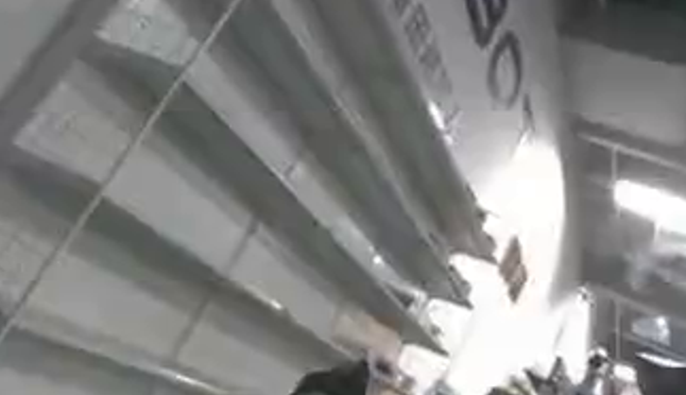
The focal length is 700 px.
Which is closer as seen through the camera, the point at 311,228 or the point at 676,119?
the point at 311,228

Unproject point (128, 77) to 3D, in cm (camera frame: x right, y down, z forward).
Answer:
(-52.8, -30.2, 188.0)

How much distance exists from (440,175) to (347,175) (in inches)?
30.86

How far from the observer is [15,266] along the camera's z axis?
1888mm

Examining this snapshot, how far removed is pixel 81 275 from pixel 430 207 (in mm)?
2195

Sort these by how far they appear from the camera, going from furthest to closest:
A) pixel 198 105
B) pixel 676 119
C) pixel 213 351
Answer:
pixel 676 119, pixel 213 351, pixel 198 105

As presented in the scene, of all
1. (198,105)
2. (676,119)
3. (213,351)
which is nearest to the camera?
(198,105)

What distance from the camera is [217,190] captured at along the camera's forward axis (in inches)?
93.92

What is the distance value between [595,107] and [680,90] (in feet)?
3.297

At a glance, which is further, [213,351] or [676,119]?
[676,119]

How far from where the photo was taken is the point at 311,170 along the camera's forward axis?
2.764 m

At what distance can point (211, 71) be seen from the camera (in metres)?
2.106

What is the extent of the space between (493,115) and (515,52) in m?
0.433

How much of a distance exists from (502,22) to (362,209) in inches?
64.28

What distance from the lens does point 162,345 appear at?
2433 millimetres

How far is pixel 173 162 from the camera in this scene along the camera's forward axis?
7.163ft

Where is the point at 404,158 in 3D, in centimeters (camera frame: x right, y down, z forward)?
(31.1, -19.0, 340.0)

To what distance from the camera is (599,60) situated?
4.955 meters

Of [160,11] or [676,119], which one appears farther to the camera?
[676,119]

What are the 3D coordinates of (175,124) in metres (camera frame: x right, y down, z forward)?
(-0.459, -0.205, 2.076)

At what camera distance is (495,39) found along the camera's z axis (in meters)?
4.019

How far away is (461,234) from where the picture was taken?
13.762 ft

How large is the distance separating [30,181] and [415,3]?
6.180 ft
